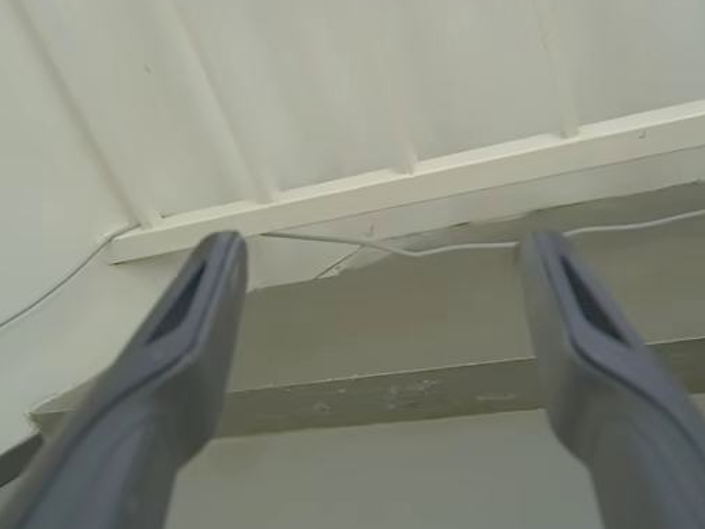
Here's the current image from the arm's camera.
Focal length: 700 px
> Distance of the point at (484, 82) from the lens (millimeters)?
about 930 millimeters
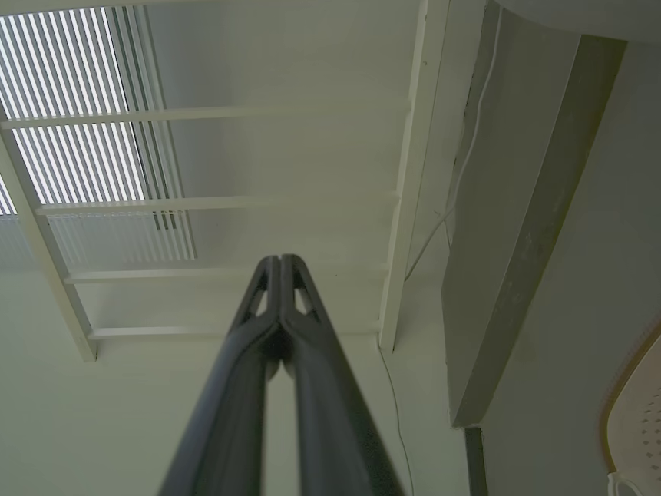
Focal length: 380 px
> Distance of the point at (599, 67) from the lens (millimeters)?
about 562 millimeters
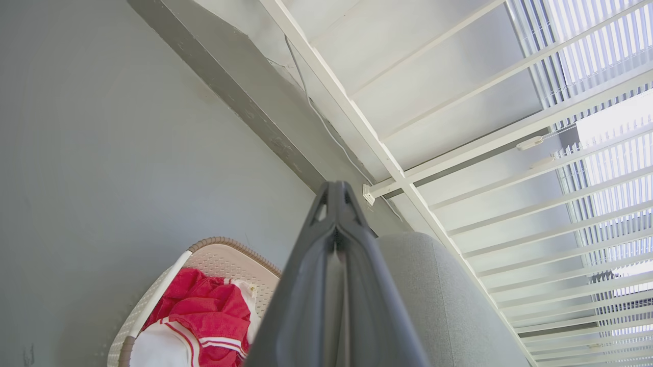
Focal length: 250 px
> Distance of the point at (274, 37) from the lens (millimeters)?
about 802 millimeters
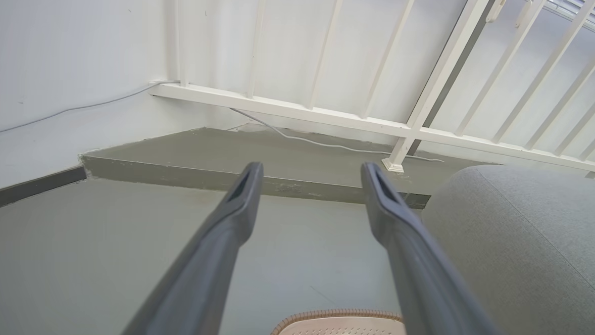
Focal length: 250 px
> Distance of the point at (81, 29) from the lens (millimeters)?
about 472 millimeters
